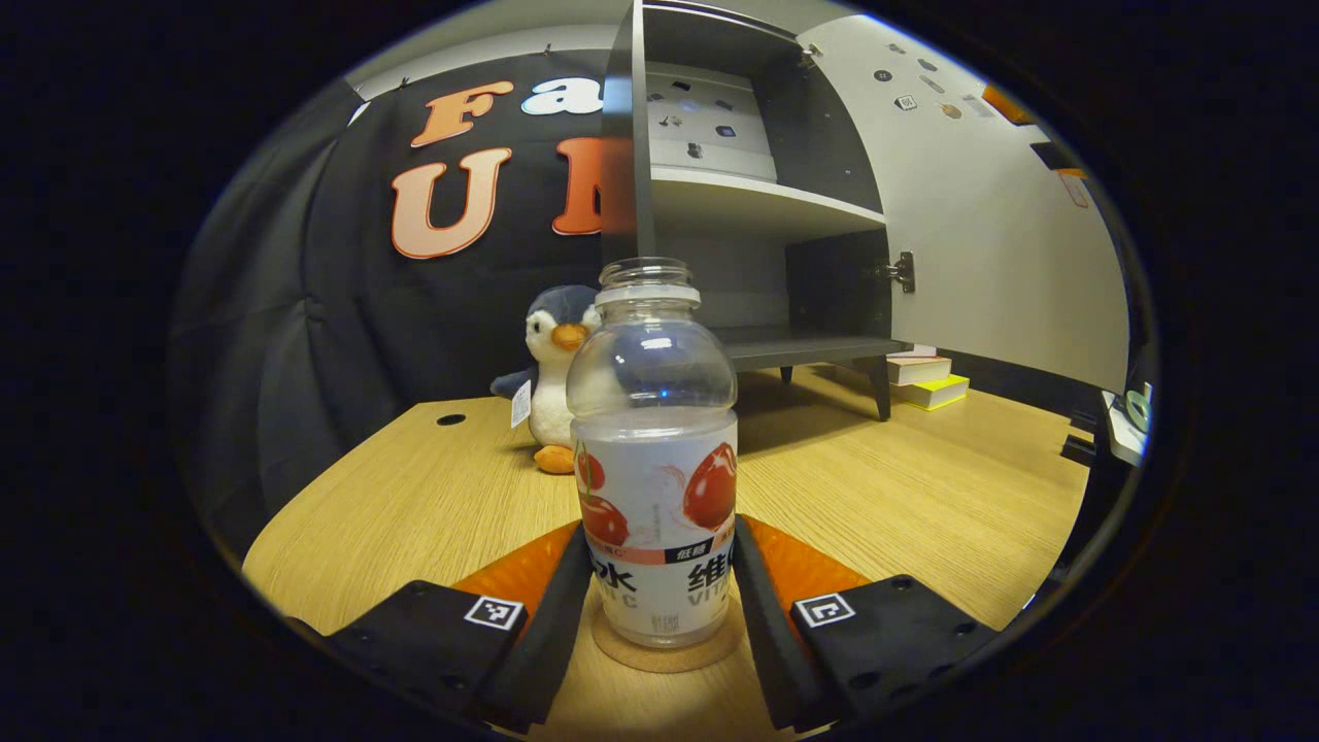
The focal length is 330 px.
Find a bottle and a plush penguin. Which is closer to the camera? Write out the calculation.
Bottle: pixel (652, 377), depth ≈ 10.1 cm
Plush penguin: pixel (561, 315), depth ≈ 31.4 cm
Compare the depths: 10.1 < 31.4
Closer: bottle
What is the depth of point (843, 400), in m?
0.51
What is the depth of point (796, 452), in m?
0.35
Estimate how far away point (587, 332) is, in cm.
32.4
